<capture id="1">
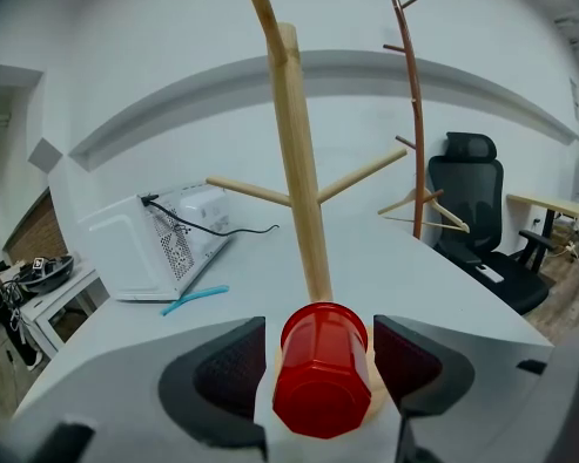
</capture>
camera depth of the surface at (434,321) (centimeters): 20
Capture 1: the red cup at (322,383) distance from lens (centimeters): 6
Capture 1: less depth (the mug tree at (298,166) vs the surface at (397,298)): mug tree at (298,166)
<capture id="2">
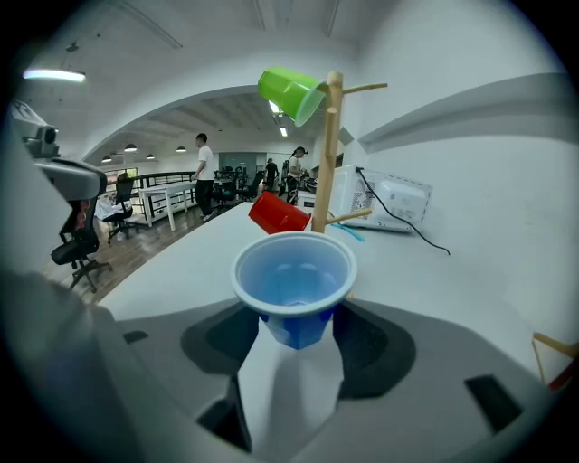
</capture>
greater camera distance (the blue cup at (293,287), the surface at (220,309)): blue cup at (293,287)
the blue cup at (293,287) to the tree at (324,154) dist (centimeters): 16
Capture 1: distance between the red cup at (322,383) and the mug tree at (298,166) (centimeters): 11
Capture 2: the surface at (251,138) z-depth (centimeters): 478
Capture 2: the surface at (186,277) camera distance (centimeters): 21
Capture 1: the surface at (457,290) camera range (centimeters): 23
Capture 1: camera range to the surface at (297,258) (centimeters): 49
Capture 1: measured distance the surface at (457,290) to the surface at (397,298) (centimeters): 12
